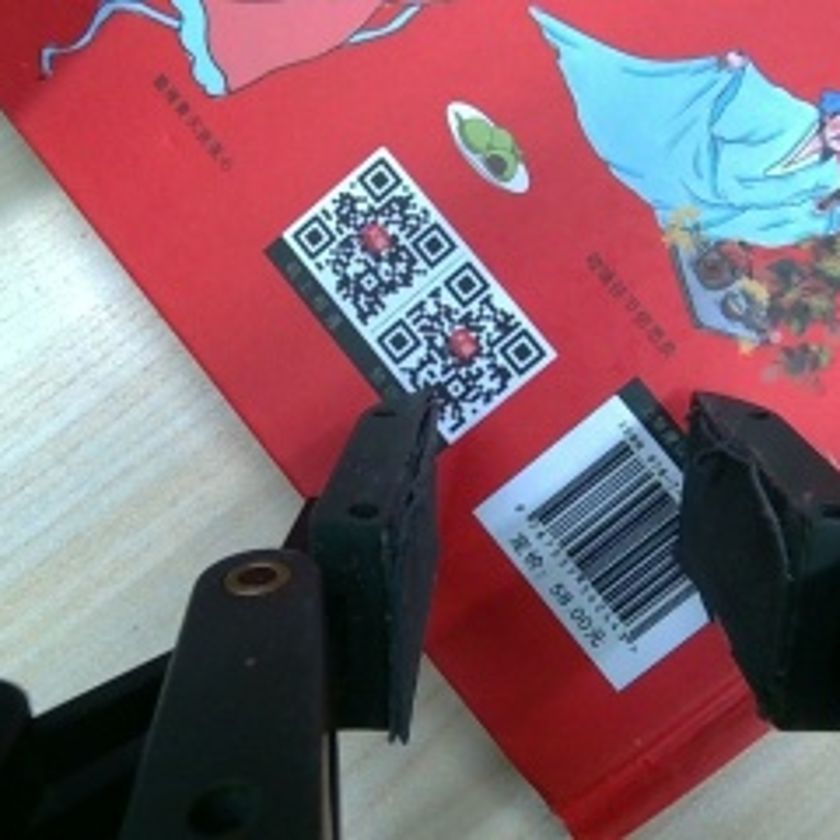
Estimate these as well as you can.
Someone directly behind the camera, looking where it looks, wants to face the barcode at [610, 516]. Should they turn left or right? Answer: right
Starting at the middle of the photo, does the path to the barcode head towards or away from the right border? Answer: towards
